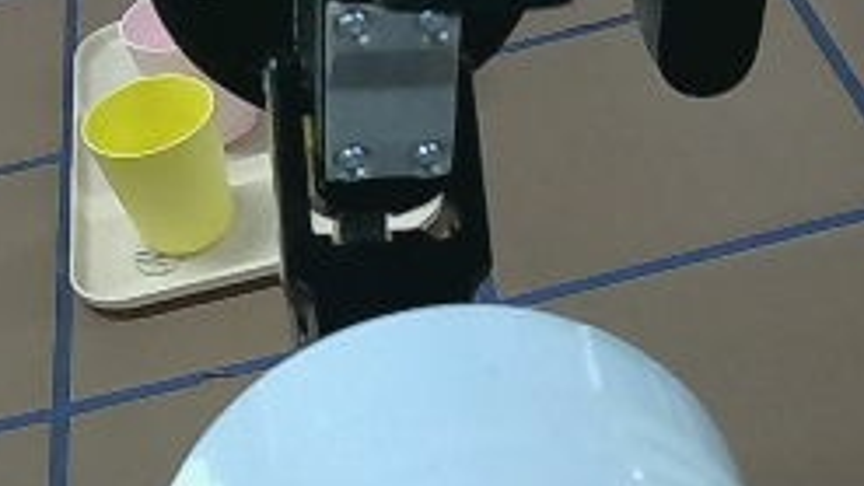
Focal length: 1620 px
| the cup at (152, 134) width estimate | 6.5 centimeters |
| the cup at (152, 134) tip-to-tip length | 10.1 centimeters |
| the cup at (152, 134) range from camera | 93.7 centimeters |
